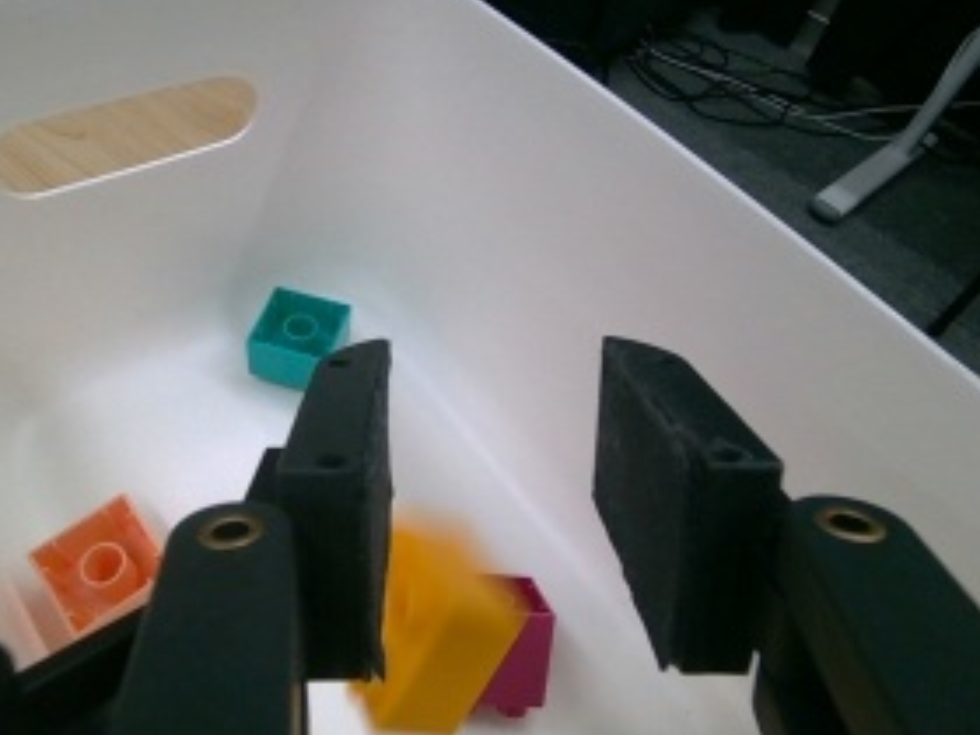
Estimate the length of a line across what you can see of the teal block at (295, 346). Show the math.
True span ≈ 3.7 cm
Opposite edges: (284, 387), (309, 296)
Span in the image = √((309 − 284)² + (387 − 296)²) = 94 px
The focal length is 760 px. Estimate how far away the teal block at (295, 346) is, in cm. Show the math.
Distance = focal length × true span / span in the image = 760 × 3.7 / 94 = 29.9 cm
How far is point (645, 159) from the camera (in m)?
0.20
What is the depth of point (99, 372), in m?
0.28
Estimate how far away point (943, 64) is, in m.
1.84
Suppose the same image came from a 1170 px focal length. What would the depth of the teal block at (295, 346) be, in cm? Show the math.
Distance = focal length × true span / span in the image = 1170 × 3.7 / 94 = 46.1 cm
